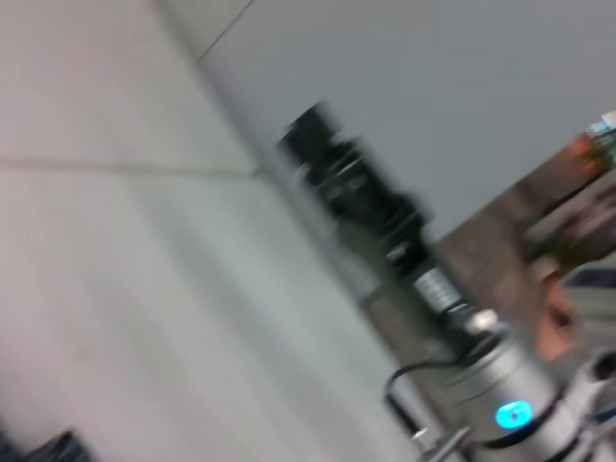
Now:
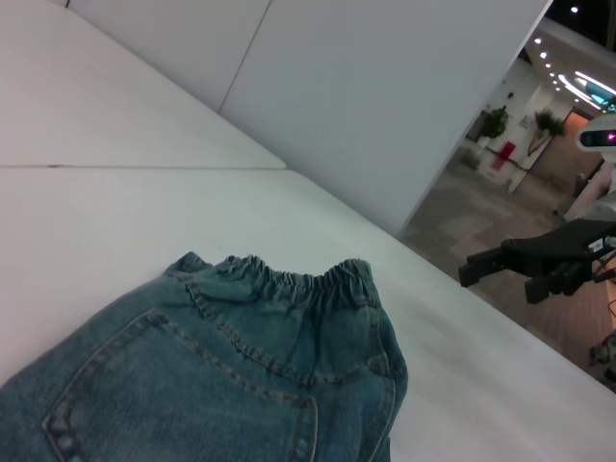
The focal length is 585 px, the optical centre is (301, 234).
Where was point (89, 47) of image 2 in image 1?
out of view
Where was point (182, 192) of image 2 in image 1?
[73, 210]
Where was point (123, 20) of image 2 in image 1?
out of view
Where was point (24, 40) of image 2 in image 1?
out of view
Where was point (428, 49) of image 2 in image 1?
[492, 71]
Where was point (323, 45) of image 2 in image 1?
[356, 15]
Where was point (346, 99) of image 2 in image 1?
[364, 98]
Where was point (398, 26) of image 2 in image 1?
[463, 25]
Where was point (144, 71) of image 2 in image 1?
out of view
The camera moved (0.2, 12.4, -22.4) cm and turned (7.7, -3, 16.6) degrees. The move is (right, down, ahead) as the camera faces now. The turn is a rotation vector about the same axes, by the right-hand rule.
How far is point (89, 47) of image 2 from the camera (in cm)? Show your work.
Same point in image 1: out of view, so can't triangulate
Estimated depth ≈ 98.5 cm
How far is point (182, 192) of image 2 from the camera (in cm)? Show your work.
Same point in image 1: (73, 210)
Lens distortion: small
Without the rotation = (73, 210) rotated by (-7.7, 3, -16.6) degrees = (119, 349)
Disparity in y = 349 − 192 = 157 px
Pixels from centre = 349 − 234 = 115 px
Depth = (focal length × move down − pixels from centre × move ahead) ÷ disparity = (585 × 12.4 − 115 × (-22.4)) ÷ 157 = (7254 − (-2576)) ÷ 157 = 9830 ÷ 157 = 62.6 cm
